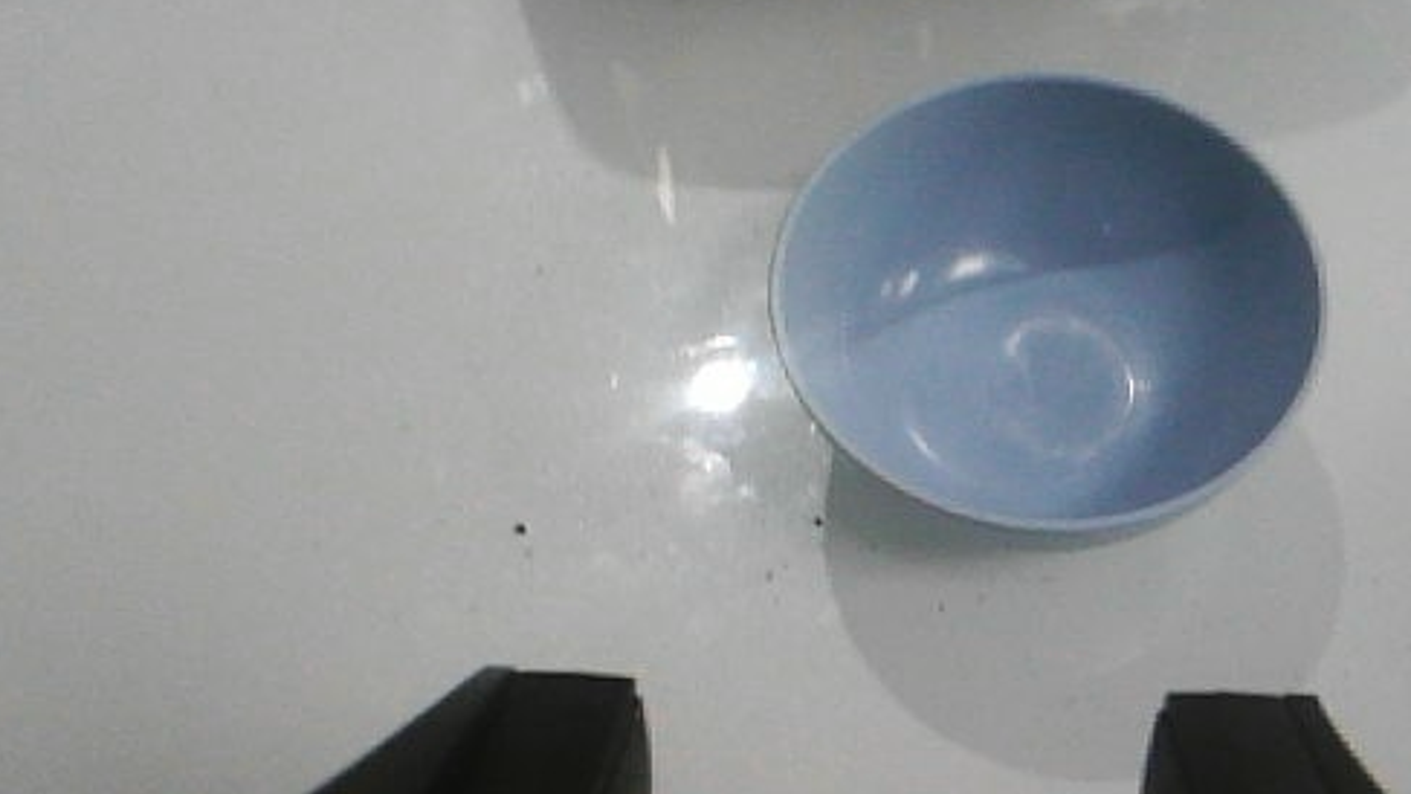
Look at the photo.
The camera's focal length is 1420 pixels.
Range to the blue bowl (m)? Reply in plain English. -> I'd say 0.397 m.
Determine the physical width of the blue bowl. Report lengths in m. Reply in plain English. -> Approximately 0.131 m.
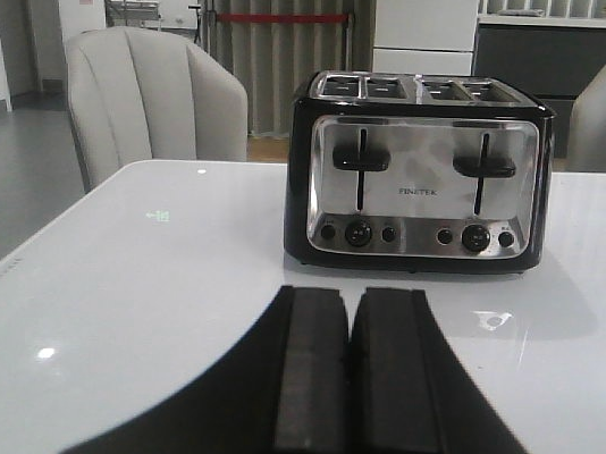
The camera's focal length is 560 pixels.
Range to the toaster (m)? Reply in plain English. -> I'd say 0.533 m.
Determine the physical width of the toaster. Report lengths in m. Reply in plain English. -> Approximately 0.250 m.
